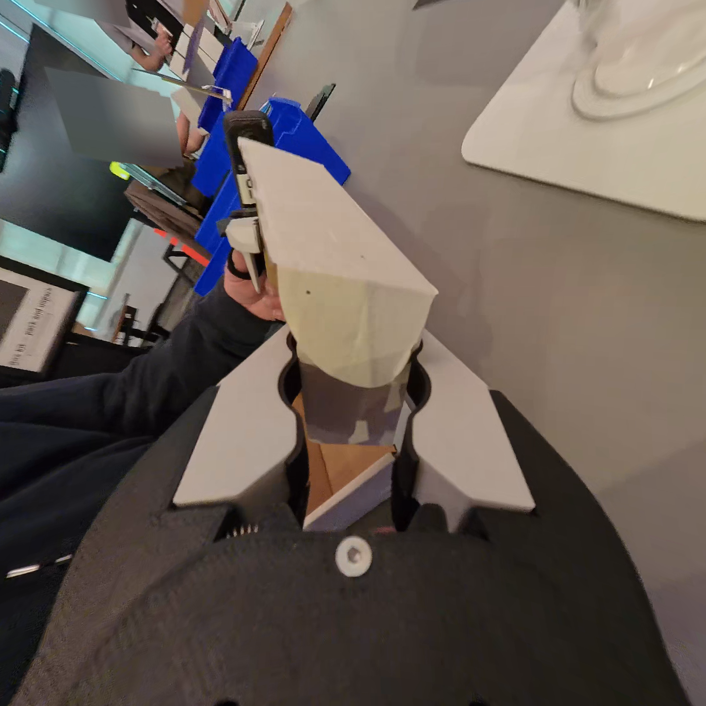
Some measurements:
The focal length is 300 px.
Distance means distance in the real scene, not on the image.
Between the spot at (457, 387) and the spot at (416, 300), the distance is 1.2 in.
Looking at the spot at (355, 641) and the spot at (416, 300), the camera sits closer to the spot at (355, 641).
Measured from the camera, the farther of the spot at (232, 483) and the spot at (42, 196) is the spot at (42, 196).
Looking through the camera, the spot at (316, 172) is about 6.6 in away.
